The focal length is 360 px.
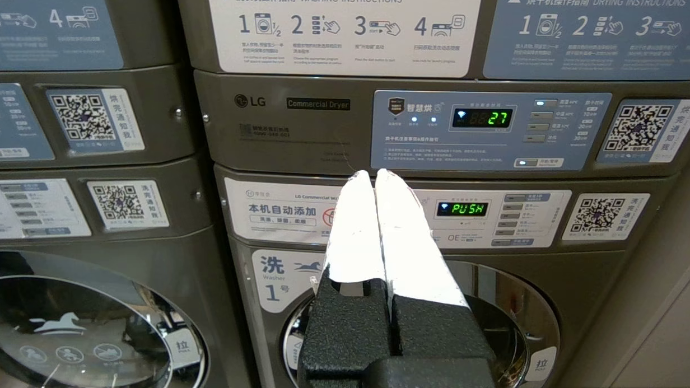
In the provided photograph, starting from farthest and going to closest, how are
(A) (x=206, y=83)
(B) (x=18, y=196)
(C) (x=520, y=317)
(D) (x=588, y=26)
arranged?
(C) (x=520, y=317), (B) (x=18, y=196), (A) (x=206, y=83), (D) (x=588, y=26)

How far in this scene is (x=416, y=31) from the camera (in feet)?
1.260

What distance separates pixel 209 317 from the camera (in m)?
0.701

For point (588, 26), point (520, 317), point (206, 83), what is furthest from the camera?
point (520, 317)

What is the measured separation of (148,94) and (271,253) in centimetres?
28.0

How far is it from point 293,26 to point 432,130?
0.646 ft

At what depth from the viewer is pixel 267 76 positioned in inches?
16.61

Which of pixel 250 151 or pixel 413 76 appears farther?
pixel 250 151

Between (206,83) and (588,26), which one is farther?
(206,83)

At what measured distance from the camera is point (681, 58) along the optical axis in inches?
16.03

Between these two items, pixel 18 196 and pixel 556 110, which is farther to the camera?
pixel 18 196

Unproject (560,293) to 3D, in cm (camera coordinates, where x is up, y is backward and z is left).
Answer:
(-17.1, -62.0, -36.8)

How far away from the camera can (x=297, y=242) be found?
0.556 m

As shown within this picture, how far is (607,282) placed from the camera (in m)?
0.623

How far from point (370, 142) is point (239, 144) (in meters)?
0.170

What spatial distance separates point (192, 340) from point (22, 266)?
315mm

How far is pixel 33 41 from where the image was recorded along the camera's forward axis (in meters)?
0.414

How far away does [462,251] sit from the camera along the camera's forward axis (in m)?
0.547

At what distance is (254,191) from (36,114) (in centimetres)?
28.8

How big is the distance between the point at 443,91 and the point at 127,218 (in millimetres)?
492

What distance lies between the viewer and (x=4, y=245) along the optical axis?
0.563 meters

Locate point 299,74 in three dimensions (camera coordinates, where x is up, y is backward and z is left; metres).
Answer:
(0.137, -0.417, 0.052)

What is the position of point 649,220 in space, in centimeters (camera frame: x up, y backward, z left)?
(-4.0, -55.4, -46.7)
